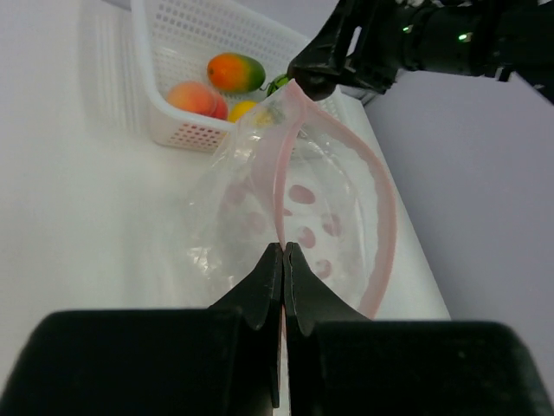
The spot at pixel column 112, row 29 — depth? From where the picture was taken, the spot at pixel column 112, row 29 is about 499 millimeters away.
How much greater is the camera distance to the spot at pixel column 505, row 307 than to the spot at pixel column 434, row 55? The depth of the spot at pixel column 505, row 307 exceeds that of the spot at pixel column 434, row 55 by 320 millimeters.
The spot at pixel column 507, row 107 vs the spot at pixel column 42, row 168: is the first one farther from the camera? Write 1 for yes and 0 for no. 1
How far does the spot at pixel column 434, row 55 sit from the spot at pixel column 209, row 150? distance from the spot at pixel column 209, row 150 to the spot at pixel column 434, row 55 is roughly 305 millimeters
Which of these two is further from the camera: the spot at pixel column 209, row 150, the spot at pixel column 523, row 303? Given the spot at pixel column 209, row 150 and the spot at pixel column 523, row 303, the farther one from the lens is the spot at pixel column 523, row 303.
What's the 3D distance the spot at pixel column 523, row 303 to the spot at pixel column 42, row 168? The actual distance between the spot at pixel column 523, row 303 and the spot at pixel column 42, row 168 is close to 769 millimeters.
